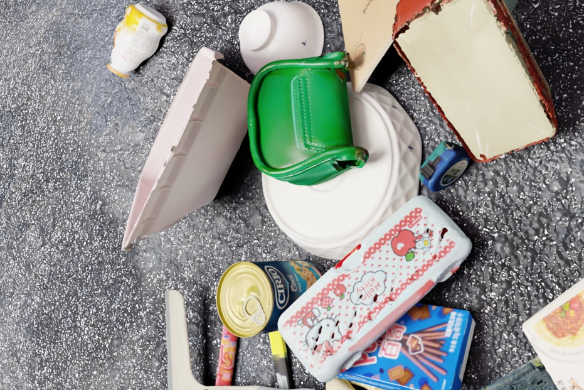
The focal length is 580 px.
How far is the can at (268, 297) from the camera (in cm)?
62.5
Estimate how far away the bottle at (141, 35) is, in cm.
85.8
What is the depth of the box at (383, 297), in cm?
56.3
